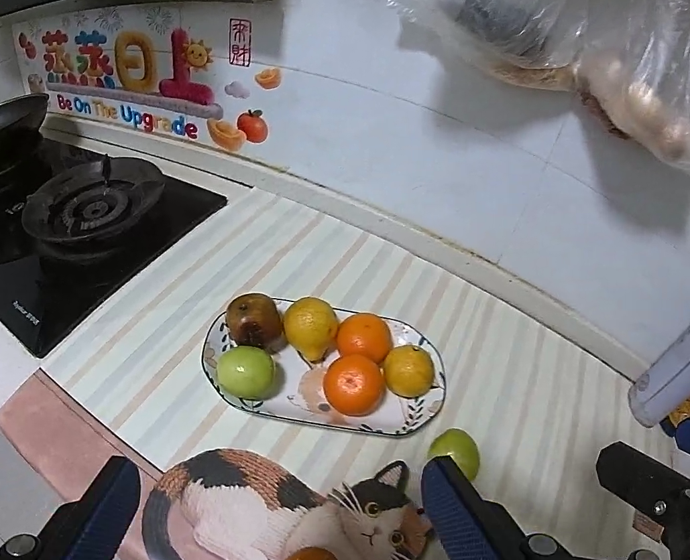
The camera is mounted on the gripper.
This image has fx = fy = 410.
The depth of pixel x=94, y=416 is 0.368 m.
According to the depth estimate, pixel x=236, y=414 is 0.407 m from the camera.
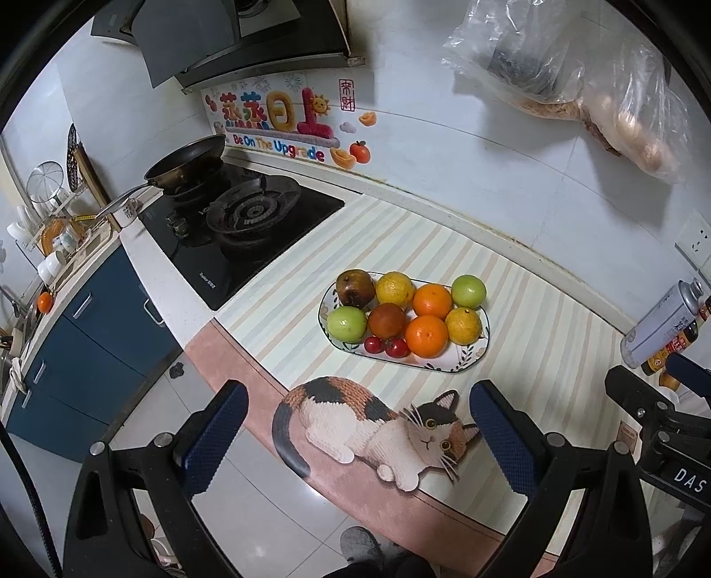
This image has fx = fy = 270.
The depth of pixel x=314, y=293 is 0.493 m.
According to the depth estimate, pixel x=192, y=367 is 1.233 m from the camera.
